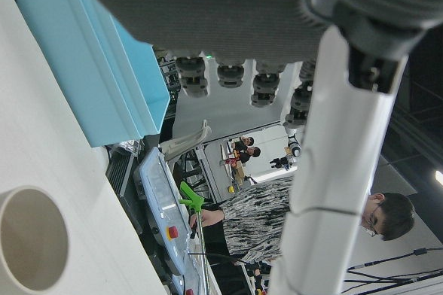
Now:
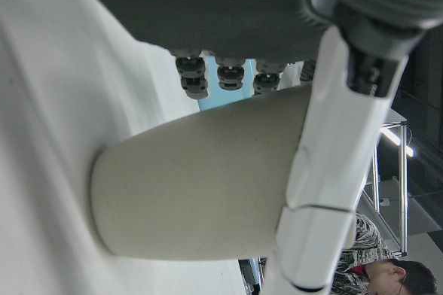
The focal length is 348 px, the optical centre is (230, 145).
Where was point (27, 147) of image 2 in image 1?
out of view
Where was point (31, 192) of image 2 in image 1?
out of view
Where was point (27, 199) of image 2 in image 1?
out of view
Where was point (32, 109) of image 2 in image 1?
out of view
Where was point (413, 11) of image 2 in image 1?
on the gripper
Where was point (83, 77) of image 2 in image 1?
out of view
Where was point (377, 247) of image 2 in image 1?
hidden
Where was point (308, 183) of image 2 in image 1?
moved
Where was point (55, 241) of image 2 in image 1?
out of view
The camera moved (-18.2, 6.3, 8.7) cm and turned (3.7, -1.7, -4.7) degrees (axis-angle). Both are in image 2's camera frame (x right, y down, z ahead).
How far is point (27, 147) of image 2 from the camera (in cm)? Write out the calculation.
Same point in image 1: out of view, so can't triangulate
Depth by eye ≈ 11.7 cm
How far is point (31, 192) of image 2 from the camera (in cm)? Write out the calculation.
Same point in image 1: out of view, so can't triangulate
Depth by eye ≈ 11.5 cm
